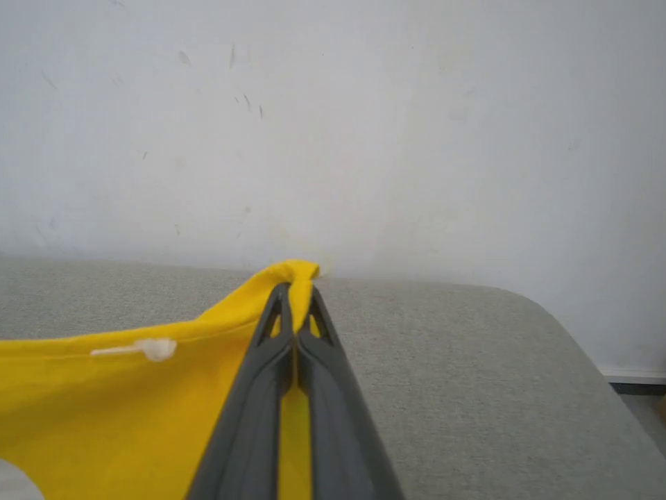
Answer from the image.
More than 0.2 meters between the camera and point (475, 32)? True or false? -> True.
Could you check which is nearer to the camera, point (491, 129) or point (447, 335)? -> Point (447, 335), by the look of it.
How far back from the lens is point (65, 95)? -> Maybe 0.436 meters.
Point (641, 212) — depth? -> It's 0.561 meters away.
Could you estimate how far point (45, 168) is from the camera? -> Around 0.494 meters.
